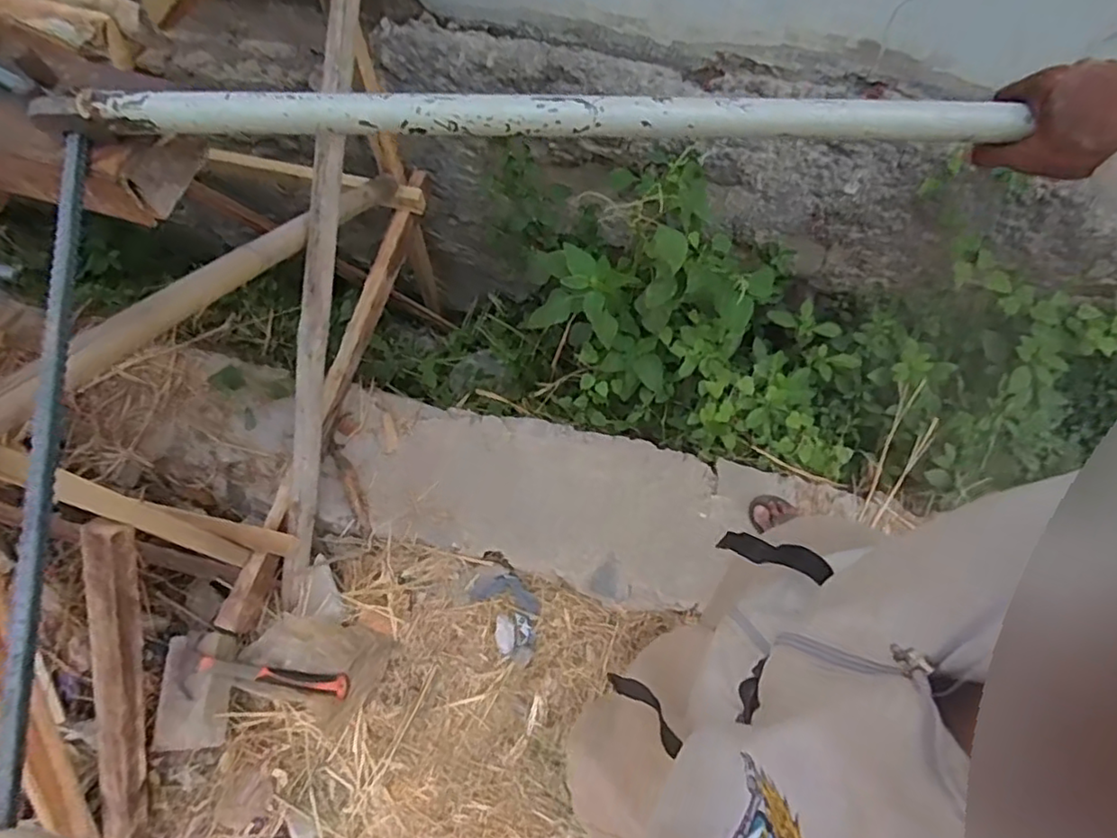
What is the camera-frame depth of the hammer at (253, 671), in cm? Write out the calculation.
Edges: (184, 652), (349, 680)
True span across the line of sight ~ 35.0 cm
Apparent span = sqrt((349 - 184)**2 + (680 - 652)**2) = 167 px
Focal length ~ 620 px
Depth = focal length * true span / apparent span = 620 * 35.0 / 167 = 129.9 cm
